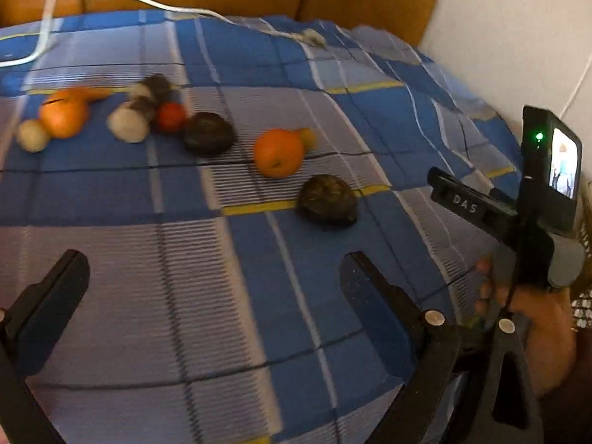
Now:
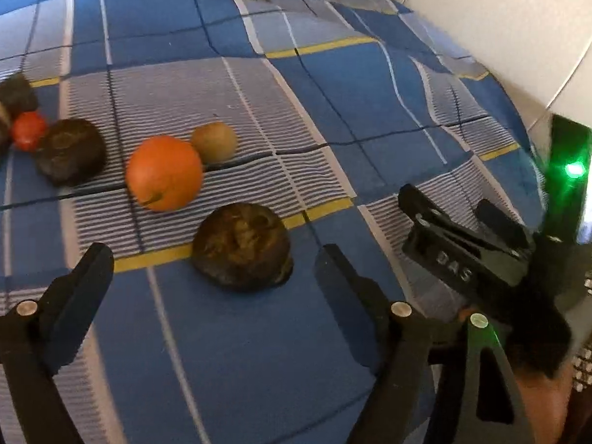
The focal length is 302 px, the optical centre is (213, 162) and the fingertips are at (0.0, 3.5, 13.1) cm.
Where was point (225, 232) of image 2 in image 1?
[321, 187]
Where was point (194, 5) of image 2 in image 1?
[272, 48]
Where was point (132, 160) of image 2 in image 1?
[258, 142]
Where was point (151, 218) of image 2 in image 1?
[265, 183]
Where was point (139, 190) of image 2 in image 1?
[264, 160]
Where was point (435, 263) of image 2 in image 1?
[452, 202]
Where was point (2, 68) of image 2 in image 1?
[122, 70]
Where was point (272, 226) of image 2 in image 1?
[347, 186]
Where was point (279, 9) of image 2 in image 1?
[335, 57]
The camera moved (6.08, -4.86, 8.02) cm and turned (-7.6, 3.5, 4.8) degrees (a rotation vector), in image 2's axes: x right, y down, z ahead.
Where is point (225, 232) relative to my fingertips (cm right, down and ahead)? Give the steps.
Match in image 1: (321, 187)
Lens distortion: small
Corrected for the turn = (321, 187) rotated by (7.6, -3.5, -4.8) degrees = (301, 139)
Shift in y = 139 - 232 = -93 px
Pixels from centre = 139 - 162 = -23 px
Depth = (focal length * move down - pixels from centre * move ahead) / shift = (302 * (-4.86) - (-23) * 8.02) / (-93) = (-1467.72 - (-184.46)) / (-93) = -1283.26 / (-93) = 13.8 cm
Right of the camera = (x - centre x) * depth / focal length = (225 - 213) * 13.8 / 302 = 0.5 cm
Down from the camera = (y - centre y) * depth / focal length = (232 - 162) * 13.8 / 302 = 3.2 cm
From the fingertips = (right, down, depth) - fingertips = (0.5, 3.2, 13.8) - (0.0, 3.5, 13.1) = (0.5, -0.3, 0.7) cm
Would closing now pinch that exact spot? maybe
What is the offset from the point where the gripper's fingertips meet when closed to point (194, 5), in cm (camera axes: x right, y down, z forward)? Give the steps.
Match in image 1: (272, 48)
Lens distortion: too large to triangulate
Depth by eye: about 26.9 cm
Right of the camera: about -1.9 cm
Down from the camera: about -15.6 cm
From the fingertips = (right, down, depth) - fingertips = (-1.9, -15.6, 26.9) - (0.0, 3.5, 13.1) = (-1.9, -19.1, 13.8) cm
Would closing now pinch that exact spot? no
